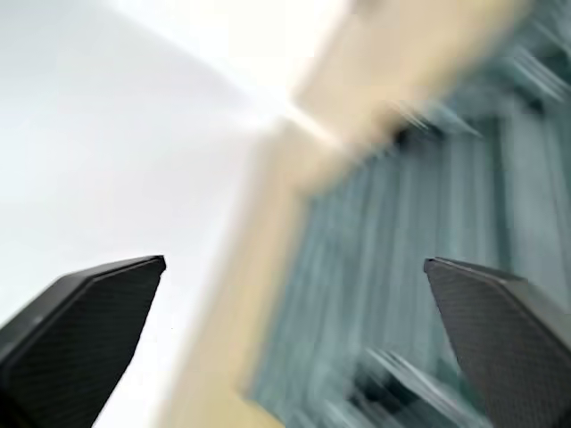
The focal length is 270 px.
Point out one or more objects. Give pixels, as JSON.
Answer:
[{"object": "striped cloth", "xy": [393, 254]}]

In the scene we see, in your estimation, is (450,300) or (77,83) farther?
(77,83)

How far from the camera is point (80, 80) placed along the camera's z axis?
2.078 ft

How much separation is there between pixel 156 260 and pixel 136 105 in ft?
2.497

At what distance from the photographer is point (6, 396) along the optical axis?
42mm

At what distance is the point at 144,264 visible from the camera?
8.3cm

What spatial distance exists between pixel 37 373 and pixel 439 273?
0.334 ft

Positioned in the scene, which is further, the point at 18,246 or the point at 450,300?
the point at 18,246

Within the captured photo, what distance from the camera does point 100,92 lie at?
0.649m

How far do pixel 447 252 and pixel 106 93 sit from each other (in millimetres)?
801

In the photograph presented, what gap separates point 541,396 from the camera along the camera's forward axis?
0.167 feet

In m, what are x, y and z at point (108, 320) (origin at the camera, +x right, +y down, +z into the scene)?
(-0.045, 0.023, 0.068)

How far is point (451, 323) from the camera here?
0.081m

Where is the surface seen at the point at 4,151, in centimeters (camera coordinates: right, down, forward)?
(-56.3, -15.5, 52.4)

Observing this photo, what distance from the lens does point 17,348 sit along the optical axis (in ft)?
0.151

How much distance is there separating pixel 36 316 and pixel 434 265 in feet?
0.342

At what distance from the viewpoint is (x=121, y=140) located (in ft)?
2.127

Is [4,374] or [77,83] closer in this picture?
[4,374]
